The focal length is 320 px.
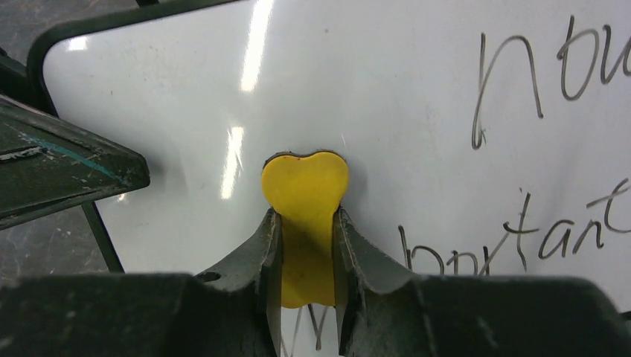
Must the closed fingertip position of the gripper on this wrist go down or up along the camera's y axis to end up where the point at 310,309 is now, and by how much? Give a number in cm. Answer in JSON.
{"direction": "down", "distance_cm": 4.7}

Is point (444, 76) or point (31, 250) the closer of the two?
point (444, 76)

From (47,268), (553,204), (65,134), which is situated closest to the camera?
(65,134)

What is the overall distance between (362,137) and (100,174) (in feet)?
0.354

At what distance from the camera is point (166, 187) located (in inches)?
5.49

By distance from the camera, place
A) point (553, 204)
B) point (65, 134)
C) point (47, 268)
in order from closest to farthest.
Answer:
point (65, 134) < point (553, 204) < point (47, 268)

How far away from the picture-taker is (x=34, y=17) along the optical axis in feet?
1.368

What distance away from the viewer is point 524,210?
0.152 metres

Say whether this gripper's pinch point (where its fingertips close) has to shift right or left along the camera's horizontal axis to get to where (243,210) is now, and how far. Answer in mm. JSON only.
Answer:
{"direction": "left", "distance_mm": 30}

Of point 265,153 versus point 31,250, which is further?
point 31,250

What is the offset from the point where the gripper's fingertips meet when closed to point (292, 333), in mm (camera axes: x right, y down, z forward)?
(-9, 61, 12)

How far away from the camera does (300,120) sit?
13.5 cm

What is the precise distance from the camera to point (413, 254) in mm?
155

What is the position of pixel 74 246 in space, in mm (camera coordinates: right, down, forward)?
(-197, 55, 262)

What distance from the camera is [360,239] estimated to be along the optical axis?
0.342 feet

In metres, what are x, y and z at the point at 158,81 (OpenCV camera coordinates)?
(-0.063, -0.040, 0.129)

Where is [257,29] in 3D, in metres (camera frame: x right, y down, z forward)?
(-0.022, -0.059, 0.126)

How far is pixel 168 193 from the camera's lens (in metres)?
0.140

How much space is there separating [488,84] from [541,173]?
0.050 meters

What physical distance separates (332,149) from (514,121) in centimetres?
8.1

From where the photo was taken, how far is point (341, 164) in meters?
0.132

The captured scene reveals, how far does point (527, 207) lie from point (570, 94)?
0.175 feet

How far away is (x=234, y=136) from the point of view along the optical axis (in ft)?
0.445

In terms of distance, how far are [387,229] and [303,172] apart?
0.050 meters

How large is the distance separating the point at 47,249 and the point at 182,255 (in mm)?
199

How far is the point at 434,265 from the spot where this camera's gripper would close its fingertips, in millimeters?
66

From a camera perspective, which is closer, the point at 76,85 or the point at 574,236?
the point at 76,85
